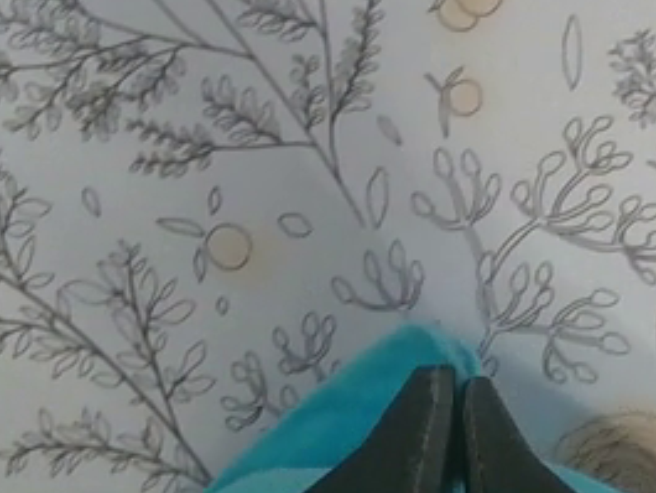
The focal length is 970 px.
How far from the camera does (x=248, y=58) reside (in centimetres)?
19.2

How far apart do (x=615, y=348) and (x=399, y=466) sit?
0.102 meters

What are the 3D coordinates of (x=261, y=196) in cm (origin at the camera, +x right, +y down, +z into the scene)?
(-1.2, -1.0, 19.5)

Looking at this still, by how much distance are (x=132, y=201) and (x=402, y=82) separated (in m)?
0.058

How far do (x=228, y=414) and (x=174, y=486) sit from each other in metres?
0.019

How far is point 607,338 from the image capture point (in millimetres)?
191

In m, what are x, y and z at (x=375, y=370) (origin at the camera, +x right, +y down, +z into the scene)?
(0.010, 0.025, 0.195)

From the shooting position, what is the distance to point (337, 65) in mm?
191

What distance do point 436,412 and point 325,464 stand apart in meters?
0.078

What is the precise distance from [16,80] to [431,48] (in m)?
0.080

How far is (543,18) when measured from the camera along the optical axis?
7.34 inches

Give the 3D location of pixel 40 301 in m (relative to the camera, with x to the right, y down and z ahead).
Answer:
(-0.056, 0.011, 0.201)

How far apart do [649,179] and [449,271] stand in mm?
44

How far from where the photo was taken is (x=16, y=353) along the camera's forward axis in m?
0.202

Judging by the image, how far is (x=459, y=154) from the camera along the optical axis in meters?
0.190

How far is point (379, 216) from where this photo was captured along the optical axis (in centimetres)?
19.3

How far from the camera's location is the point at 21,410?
0.666 feet

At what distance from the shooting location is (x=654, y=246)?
0.618 ft
